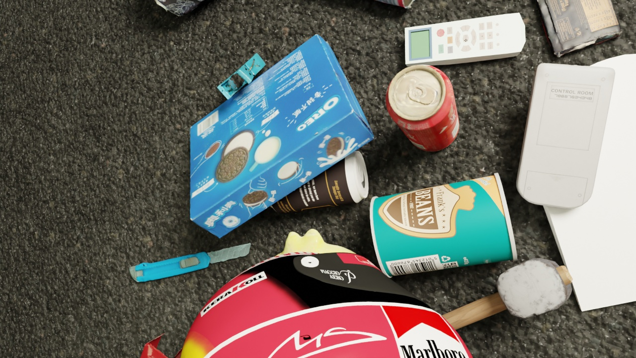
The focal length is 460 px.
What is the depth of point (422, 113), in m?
0.483
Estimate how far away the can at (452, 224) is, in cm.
53.2
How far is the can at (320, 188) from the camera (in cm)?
60.7
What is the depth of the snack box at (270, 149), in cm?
59.4
